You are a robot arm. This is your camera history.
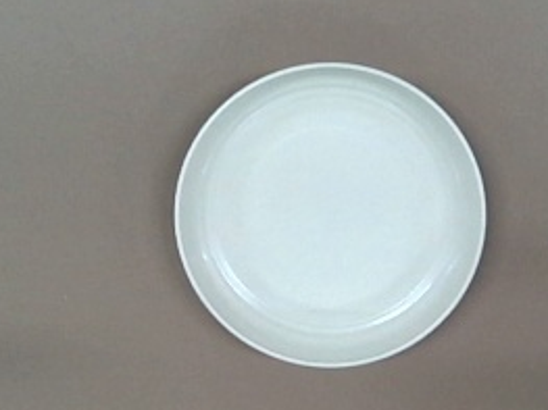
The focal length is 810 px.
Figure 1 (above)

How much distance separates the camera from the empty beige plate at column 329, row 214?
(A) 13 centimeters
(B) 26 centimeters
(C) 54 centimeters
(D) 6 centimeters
(C) 54 centimeters

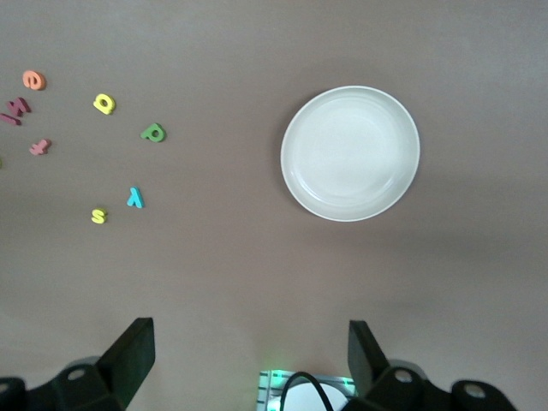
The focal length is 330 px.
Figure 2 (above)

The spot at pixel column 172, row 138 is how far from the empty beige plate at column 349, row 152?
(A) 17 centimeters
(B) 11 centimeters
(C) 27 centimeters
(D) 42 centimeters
(C) 27 centimeters

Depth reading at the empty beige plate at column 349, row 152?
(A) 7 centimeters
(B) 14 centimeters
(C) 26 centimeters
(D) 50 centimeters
(D) 50 centimeters

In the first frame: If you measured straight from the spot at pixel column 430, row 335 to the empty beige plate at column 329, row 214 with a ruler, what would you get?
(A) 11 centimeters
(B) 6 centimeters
(A) 11 centimeters

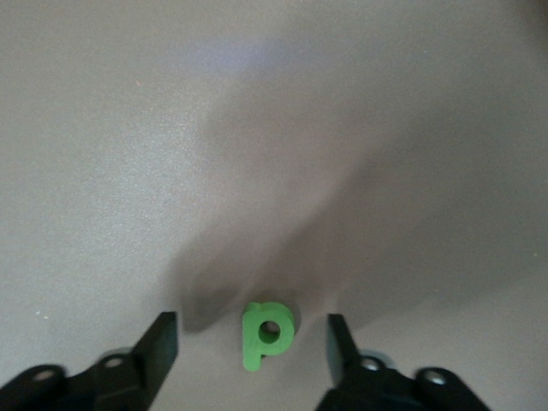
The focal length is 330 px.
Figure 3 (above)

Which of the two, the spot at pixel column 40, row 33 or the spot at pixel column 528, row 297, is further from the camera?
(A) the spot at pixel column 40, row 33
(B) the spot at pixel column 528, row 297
(B) the spot at pixel column 528, row 297

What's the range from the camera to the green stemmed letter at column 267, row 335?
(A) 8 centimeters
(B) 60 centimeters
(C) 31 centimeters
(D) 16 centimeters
(D) 16 centimeters

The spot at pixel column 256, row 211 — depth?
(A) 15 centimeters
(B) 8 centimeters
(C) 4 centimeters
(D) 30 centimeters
(A) 15 centimeters

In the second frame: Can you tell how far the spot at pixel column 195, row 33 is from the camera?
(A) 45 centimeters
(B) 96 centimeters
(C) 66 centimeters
(A) 45 centimeters

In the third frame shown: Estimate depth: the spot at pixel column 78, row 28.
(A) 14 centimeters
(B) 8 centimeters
(A) 14 centimeters

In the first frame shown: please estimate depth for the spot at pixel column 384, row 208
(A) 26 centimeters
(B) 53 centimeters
(B) 53 centimeters

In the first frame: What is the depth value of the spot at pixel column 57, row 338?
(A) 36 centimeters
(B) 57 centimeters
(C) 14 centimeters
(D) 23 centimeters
(B) 57 centimeters

